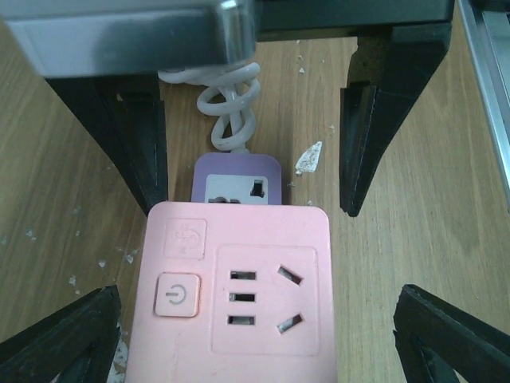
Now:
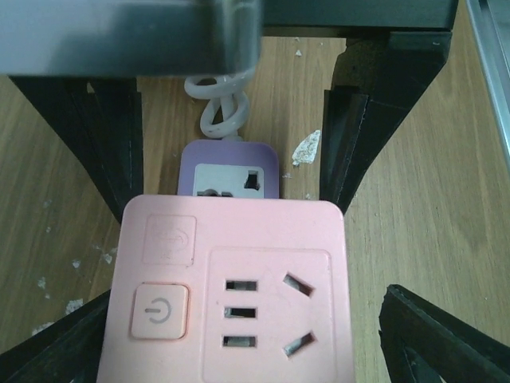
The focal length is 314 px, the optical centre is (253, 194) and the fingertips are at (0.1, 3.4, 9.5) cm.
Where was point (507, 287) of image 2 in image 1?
[498, 287]
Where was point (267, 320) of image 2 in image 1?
[264, 303]
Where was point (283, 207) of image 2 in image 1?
[278, 211]
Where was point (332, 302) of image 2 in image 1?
[318, 289]
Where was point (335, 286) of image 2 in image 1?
[321, 277]
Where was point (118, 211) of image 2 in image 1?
[145, 209]
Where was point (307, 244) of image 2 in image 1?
[297, 242]
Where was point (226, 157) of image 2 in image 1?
[235, 168]
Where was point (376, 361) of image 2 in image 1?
[373, 354]
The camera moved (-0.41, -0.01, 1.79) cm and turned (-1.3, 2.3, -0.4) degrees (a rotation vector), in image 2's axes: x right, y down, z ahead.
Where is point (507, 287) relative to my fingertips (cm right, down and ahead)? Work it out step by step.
In image 1: (498, 287)
Lens distortion: small
With the camera's turn undone = (498, 287) rotated by (1.3, -2.3, 0.4) degrees = (476, 278)
Disparity in x = 476 - 507 = -31 px
Pixels from centre = 476 - 253 = 223 px
Depth = (focal length * move right - pixels from centre * move ahead) / disparity = (314 * (-0.41) - 223 * 1.79) / (-31) = (-128.74 - 399.17) / (-31) = -527.91 / (-31) = 17.0 cm
Right of the camera ~ 13.9 cm
Down from the camera ~ 5.1 cm
Offset = (right, down, depth) - fingertips = (13.9, 5.1, 17.0) - (0.1, 3.4, 9.5) = (13.8, 1.7, 7.5) cm
Between the fingers? no
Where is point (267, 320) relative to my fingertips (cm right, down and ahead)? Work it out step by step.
In image 1: (264, 303)
Lens distortion: small
With the camera's turn undone = (264, 303) rotated by (1.3, -2.3, 0.4) degrees = (251, 295)
Disparity in y = 295 - 320 = -25 px
Pixels from centre = 295 - 194 = 101 px
Depth = (focal length * move down - pixels from centre * move ahead) / disparity = (314 * (-0.01) - 101 * 1.79) / (-25) = (-3.14 - 180.79) / (-25) = -183.93 / (-25) = 7.4 cm
Right of the camera = (x - centre x) * depth / focal length = (267 - 253) * 7.4 / 314 = 0.3 cm
Down from the camera = (y - centre y) * depth / focal length = (320 - 194) * 7.4 / 314 = 3.0 cm
Offset = (right, down, depth) - fingertips = (0.3, 3.0, 7.4) - (0.1, 3.4, 9.5) = (0.2, -0.4, -2.1) cm
Between the fingers? maybe
